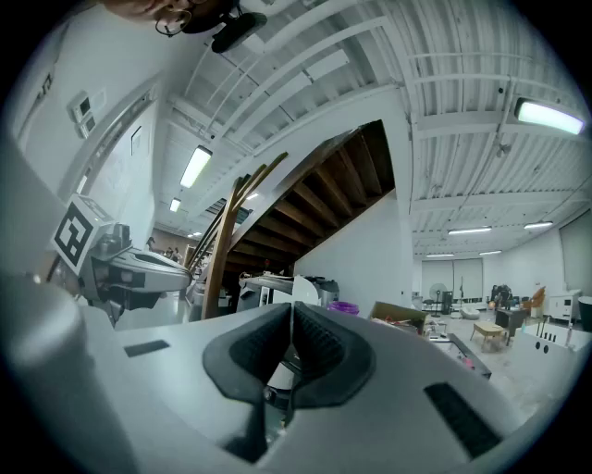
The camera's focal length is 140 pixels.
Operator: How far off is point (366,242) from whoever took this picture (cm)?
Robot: Close to 201.4 centimetres.
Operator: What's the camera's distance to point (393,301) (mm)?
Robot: 1680 millimetres, roughly.
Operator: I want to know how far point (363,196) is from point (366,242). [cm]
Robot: Straight line: 68.9 centimetres.
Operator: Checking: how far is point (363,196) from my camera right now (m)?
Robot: It's 1.841 metres away.
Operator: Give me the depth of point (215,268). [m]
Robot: It's roughly 1.549 metres from the lens.
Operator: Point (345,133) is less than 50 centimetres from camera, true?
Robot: no
